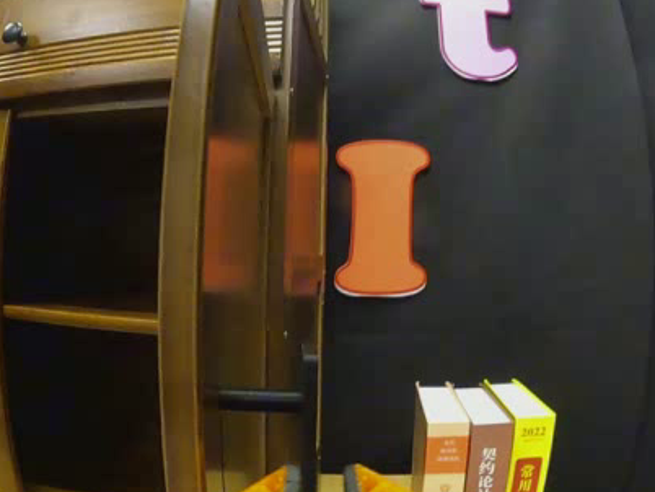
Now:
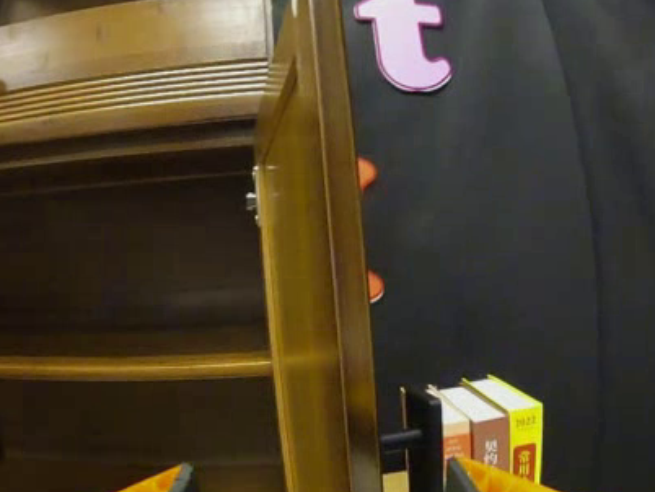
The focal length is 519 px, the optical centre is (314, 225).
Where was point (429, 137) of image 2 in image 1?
[490, 128]
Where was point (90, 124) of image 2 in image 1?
[108, 77]
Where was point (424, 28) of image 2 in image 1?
[491, 16]
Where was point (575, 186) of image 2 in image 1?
[641, 191]
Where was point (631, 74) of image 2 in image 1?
out of view
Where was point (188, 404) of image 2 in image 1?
hidden
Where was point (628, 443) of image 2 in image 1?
out of view
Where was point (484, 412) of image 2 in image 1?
[490, 416]
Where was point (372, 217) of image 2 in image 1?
[422, 206]
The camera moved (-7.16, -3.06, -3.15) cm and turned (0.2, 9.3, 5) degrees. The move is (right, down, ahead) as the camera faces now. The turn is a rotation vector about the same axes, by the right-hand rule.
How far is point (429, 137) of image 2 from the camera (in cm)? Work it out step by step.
Match in image 1: (490, 128)
Lens distortion: too large to triangulate
Depth ≈ 103.1 cm
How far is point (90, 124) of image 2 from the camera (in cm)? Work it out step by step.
Match in image 1: (108, 77)
Lens distortion: too large to triangulate
Depth ≈ 44.2 cm
